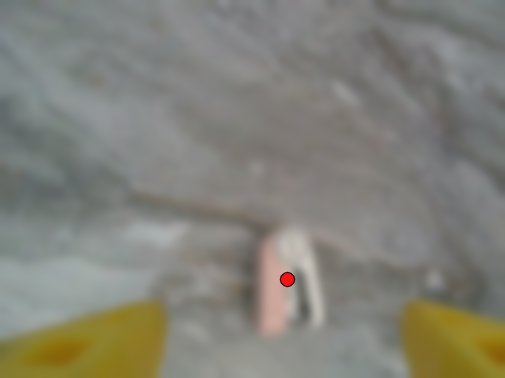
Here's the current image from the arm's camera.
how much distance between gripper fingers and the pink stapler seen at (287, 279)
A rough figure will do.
About 119 mm
